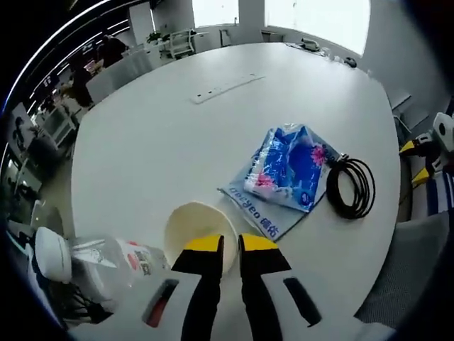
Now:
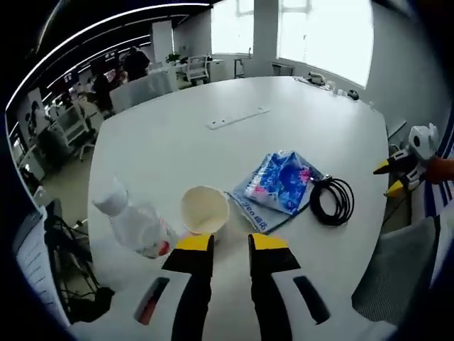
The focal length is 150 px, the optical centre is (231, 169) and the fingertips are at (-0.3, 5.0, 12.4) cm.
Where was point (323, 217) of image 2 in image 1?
[342, 209]
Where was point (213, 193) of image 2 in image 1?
[203, 208]
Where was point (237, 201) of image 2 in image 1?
[235, 200]
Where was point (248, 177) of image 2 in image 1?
[248, 164]
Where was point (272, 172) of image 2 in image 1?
[279, 155]
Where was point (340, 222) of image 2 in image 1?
[359, 213]
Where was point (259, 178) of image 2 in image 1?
[262, 163]
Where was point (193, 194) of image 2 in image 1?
[181, 212]
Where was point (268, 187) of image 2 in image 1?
[276, 177]
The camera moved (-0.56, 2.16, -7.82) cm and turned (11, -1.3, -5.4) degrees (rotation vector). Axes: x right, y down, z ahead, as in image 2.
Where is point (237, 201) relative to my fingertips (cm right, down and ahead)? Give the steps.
In image 1: (235, 200)
Lens distortion: small
With the camera's turn undone = (235, 200) rotated by (-11, 1.3, 5.4) degrees = (234, 232)
Disparity in y = 232 − 201 = 31 px
Pixels from centre = 232 − 169 = 63 px
Depth = (focal length × move down − pixels from centre × move ahead) / disparity = (150 × 2.16 − 63 × (-7.82)) / 31 = (324 − (-492.66)) / 31 = 816.66 / 31 = 26.3 cm
Right of the camera = (x − centre x) × depth / focal length = (237 − 231) × 26.3 / 150 = 1.1 cm
Down from the camera = (y − centre y) × depth / focal length = (201 − 169) × 26.3 / 150 = 5.6 cm
Offset = (right, down, depth) − fingertips = (1.1, 5.6, 26.3) − (-0.3, 5.0, 12.4) = (1.4, 0.6, 13.9) cm
Between the fingers? no
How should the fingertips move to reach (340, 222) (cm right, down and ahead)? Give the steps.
In image 1: (359, 213)
Lens distortion: too large to triangulate
Depth ≈ 23.2 cm
Right of the camera ≈ 22.1 cm
Down from the camera ≈ 10.7 cm
Offset = (right, down, depth) − fingertips = (22.1, 10.7, 23.2) − (-0.3, 5.0, 12.4) = (22.4, 5.7, 10.8) cm
Between the fingers? no
